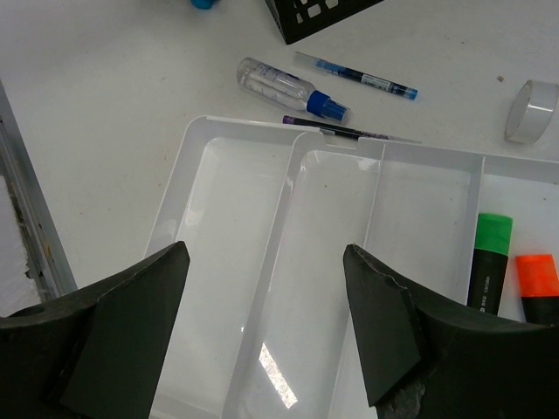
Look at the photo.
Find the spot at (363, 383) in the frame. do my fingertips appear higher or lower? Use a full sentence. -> In the frame, the fingertips appear higher than the spot at (363, 383).
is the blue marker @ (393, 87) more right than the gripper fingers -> yes
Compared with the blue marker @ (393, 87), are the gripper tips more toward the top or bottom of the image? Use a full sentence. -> The gripper tips are closer to the bottom edge than the blue marker @ (393, 87).
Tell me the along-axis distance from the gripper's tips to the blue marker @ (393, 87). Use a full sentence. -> The approach depth from the fingertips to the blue marker @ (393, 87) is about 24 centimeters.
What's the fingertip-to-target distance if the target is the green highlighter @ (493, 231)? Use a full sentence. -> From the end effector fingertips to the green highlighter it is 22 centimeters.
